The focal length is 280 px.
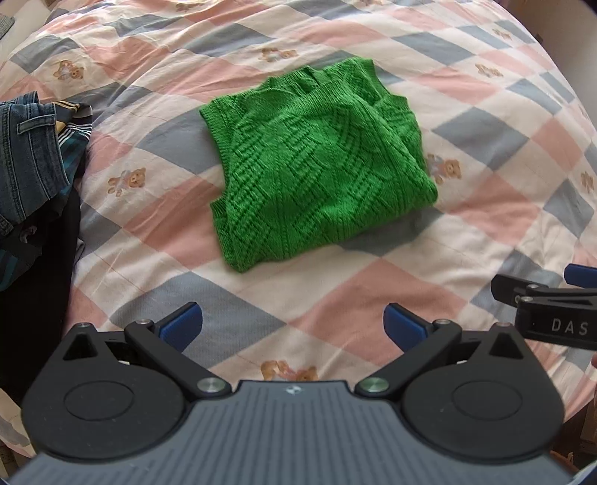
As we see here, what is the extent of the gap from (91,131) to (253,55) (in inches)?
13.09

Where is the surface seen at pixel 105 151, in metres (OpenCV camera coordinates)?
(-0.318, -0.147, 0.375)

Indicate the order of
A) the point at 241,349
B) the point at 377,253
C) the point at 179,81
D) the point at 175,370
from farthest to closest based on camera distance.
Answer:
the point at 179,81 > the point at 377,253 > the point at 241,349 > the point at 175,370

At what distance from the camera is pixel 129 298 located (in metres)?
0.30

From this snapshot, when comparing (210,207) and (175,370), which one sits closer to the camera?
(175,370)

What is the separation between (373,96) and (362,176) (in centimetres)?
17.3

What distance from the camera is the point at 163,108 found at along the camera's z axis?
1.300ft

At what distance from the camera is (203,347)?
11.36 inches

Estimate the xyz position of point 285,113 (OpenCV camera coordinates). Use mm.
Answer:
(-10, -171, 352)

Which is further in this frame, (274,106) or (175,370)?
(274,106)

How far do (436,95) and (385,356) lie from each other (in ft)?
1.47

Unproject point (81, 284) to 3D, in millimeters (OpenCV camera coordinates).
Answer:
(-306, 67, 311)

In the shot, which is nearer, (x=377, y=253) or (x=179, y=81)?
(x=377, y=253)

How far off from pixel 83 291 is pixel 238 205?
262mm

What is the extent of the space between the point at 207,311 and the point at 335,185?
0.706 ft

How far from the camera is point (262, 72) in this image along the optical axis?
1.420 feet

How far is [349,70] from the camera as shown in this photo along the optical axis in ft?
1.32

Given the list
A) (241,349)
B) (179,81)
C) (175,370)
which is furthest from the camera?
(179,81)

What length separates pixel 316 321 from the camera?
0.31m

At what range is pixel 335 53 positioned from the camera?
0.44 metres

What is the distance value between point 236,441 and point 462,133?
1.643 feet

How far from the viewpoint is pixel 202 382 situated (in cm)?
6.1

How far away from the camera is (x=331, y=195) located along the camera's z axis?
329 millimetres
